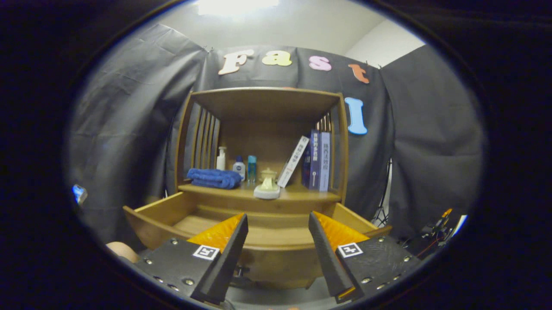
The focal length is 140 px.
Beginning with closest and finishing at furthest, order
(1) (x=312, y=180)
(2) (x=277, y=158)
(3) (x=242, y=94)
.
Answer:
(3) (x=242, y=94) → (1) (x=312, y=180) → (2) (x=277, y=158)

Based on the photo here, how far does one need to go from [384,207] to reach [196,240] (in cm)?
139.3

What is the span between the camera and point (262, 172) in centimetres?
64.1

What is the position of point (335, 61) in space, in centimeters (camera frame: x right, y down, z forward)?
(48.9, -100.5, 86.1)

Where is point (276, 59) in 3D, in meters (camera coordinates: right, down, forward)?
(-0.028, -0.905, 0.819)

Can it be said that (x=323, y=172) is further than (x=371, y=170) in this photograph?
No

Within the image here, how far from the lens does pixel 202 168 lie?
0.572 metres

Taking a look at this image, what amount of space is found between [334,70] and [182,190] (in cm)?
130.8

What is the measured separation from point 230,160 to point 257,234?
49.6cm

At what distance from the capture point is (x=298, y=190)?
528mm

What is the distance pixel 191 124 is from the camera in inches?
28.87

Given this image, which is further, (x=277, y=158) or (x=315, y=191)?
(x=277, y=158)

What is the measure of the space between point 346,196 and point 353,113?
2.123ft

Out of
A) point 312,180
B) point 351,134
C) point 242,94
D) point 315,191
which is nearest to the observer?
point 242,94

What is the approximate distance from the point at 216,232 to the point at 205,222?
370mm

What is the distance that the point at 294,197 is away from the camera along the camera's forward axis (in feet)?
1.364

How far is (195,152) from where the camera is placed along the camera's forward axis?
1.611 feet

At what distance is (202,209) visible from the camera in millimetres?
458

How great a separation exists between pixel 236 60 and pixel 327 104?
2.964ft

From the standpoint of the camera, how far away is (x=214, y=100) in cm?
46.5

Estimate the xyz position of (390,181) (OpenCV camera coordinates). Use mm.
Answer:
(929, 201, 904)

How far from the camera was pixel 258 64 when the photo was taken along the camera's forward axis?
0.802 m

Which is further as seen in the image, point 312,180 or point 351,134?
point 351,134
